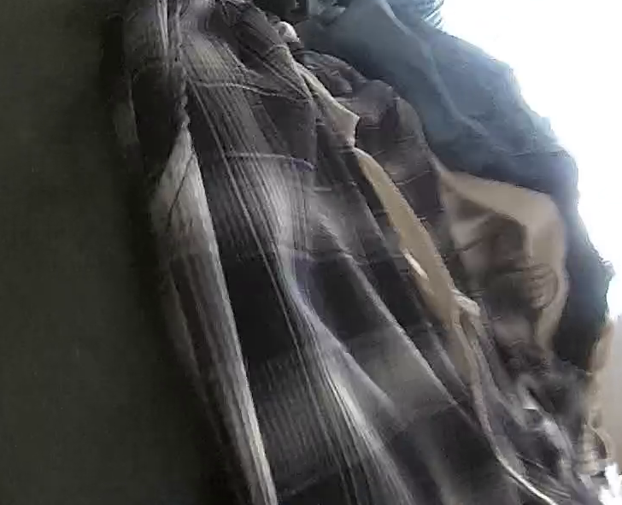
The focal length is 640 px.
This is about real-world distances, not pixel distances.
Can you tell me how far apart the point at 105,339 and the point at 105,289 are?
1.3 cm

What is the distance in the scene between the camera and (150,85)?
0.166 metres

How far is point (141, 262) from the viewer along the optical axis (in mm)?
162

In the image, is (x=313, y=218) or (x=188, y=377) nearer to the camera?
(x=188, y=377)

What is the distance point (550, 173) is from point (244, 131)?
0.589 meters

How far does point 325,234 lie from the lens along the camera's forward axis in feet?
0.749

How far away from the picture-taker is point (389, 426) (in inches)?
7.81

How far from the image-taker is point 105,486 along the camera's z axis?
0.125 meters

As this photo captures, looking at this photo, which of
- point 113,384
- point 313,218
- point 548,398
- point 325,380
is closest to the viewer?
point 113,384

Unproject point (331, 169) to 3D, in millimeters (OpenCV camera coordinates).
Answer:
(9, -35, 271)

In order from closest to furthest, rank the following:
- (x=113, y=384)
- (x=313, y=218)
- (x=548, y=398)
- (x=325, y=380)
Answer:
(x=113, y=384)
(x=325, y=380)
(x=313, y=218)
(x=548, y=398)

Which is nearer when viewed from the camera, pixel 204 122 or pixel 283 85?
pixel 204 122

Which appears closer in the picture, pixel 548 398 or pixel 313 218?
pixel 313 218

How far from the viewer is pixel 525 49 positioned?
2.692m

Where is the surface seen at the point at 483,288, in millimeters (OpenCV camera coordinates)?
(181, 34, 656)

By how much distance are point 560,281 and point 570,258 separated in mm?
48

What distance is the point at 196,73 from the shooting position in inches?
7.33

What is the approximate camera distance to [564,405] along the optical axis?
603mm

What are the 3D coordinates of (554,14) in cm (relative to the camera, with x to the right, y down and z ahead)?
(109.7, -111.3, 261.7)

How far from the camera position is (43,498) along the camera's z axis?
11.2 cm

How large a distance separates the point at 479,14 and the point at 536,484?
8.677 ft

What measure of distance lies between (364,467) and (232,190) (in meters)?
0.085

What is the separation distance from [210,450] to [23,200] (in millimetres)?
78
